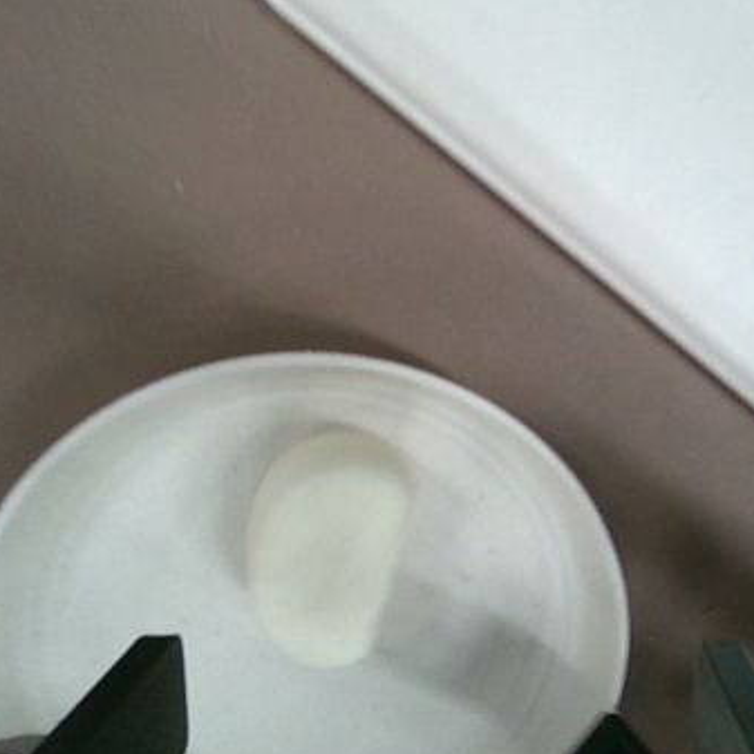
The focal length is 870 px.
So how far away from us is the bun at (327, 547) in this picture?
1) 17.7 cm 2) 26.0 cm
2) 26.0 cm
So how far away from us is the plate at (175, 488) in this picture?
1) 12.9 cm 2) 49.7 cm 3) 25.3 cm
3) 25.3 cm
Looking at the picture, what's the actual width of the bun at (327, 547)?
1) 7.4 cm 2) 3.1 cm 3) 4.8 cm
3) 4.8 cm
